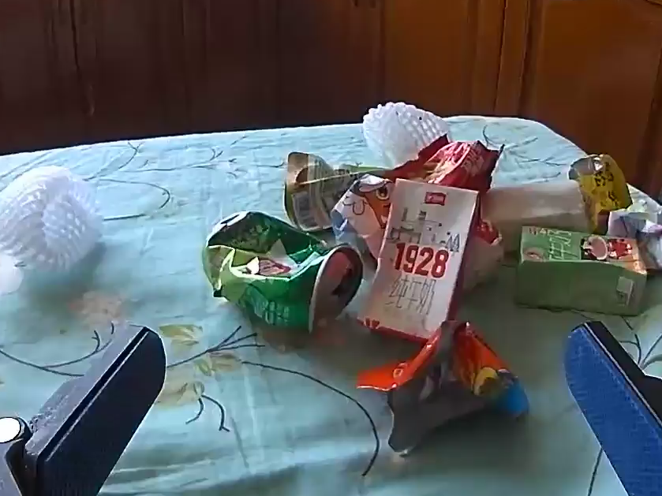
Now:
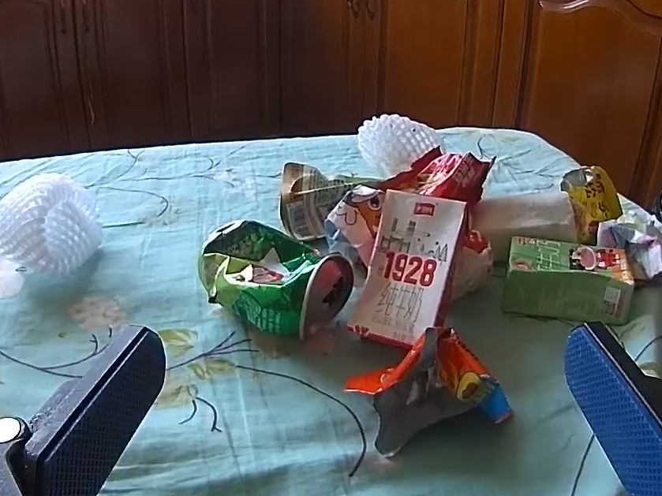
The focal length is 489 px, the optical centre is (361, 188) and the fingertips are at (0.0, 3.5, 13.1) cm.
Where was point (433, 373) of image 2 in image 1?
[448, 367]
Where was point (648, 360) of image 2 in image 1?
out of view
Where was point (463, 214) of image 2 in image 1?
[475, 204]
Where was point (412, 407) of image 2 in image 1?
[425, 403]
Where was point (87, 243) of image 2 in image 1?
[88, 236]
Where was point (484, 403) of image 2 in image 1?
[502, 398]
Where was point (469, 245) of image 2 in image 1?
[480, 235]
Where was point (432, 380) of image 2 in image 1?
[447, 375]
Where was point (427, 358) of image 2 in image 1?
[442, 352]
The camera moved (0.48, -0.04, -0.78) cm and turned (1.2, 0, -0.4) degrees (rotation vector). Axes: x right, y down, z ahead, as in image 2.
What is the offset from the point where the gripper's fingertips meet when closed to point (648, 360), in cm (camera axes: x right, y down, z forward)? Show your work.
In image 1: out of view, so can't triangulate
Depth ≈ 22.1 cm
Right of the camera ≈ 15.7 cm
Down from the camera ≈ 9.5 cm
Offset = (right, down, depth) − fingertips = (15.7, 9.5, 22.1) − (0.0, 3.5, 13.1) = (15.7, 6.0, 9.0) cm
If I closed now, would that point be between the fingertips? no
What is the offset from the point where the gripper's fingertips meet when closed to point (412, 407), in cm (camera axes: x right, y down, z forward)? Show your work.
In image 1: (425, 403)
Lens distortion: too large to triangulate
Depth ≈ 18.6 cm
Right of the camera ≈ 2.1 cm
Down from the camera ≈ 9.0 cm
Offset = (right, down, depth) − fingertips = (2.1, 9.0, 18.6) − (0.0, 3.5, 13.1) = (2.1, 5.5, 5.5) cm
If I closed now, would that point be between the fingertips? no
